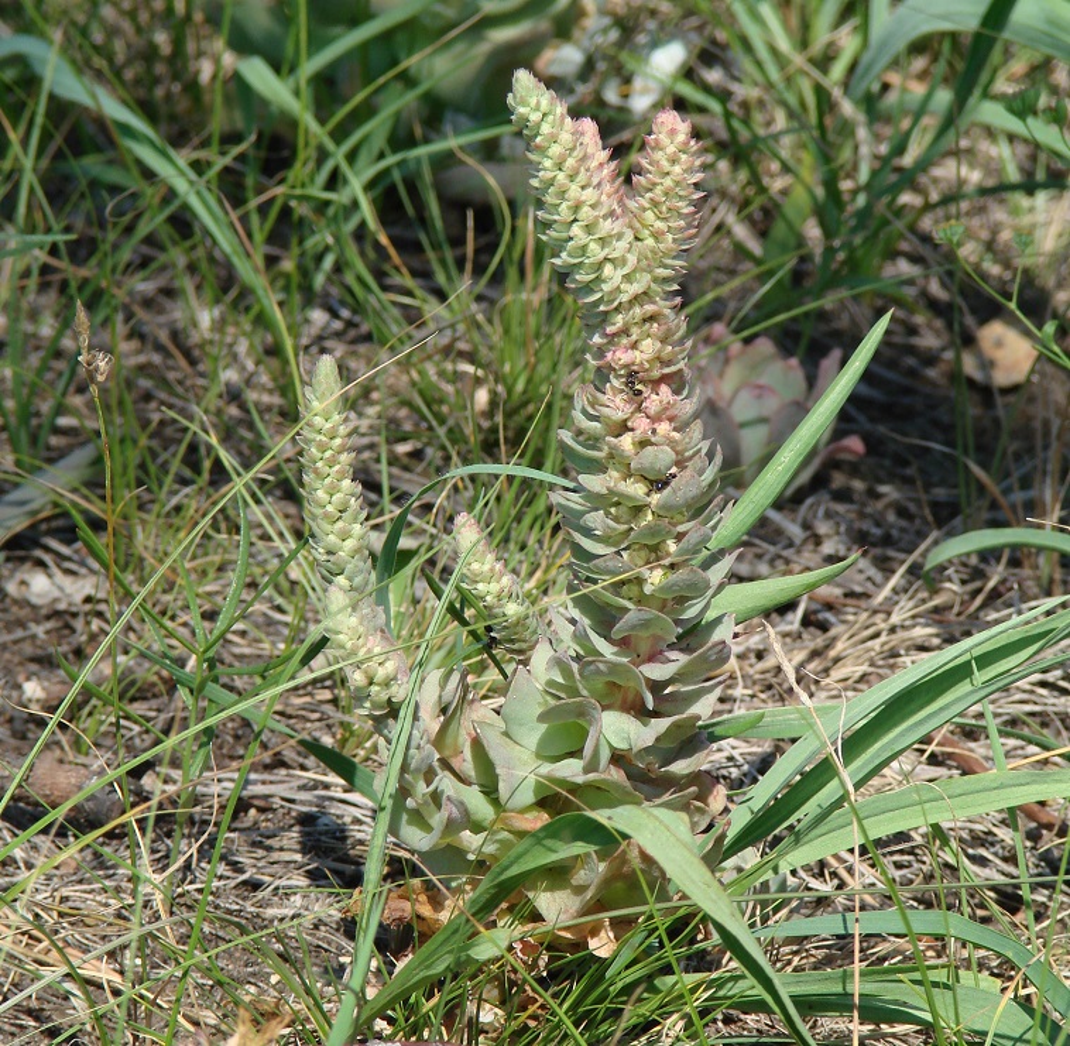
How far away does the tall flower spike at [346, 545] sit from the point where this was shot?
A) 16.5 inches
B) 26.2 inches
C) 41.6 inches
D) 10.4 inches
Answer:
A) 16.5 inches
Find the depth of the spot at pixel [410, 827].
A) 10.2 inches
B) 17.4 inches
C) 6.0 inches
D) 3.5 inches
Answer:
B) 17.4 inches
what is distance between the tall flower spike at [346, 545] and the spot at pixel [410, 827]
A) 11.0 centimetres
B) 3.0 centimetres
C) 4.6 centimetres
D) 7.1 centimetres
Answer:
D) 7.1 centimetres
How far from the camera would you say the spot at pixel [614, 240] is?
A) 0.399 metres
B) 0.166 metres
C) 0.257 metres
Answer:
A) 0.399 metres
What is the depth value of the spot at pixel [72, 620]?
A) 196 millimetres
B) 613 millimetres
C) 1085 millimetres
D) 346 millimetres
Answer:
B) 613 millimetres
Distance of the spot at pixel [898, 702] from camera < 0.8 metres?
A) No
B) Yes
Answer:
B) Yes
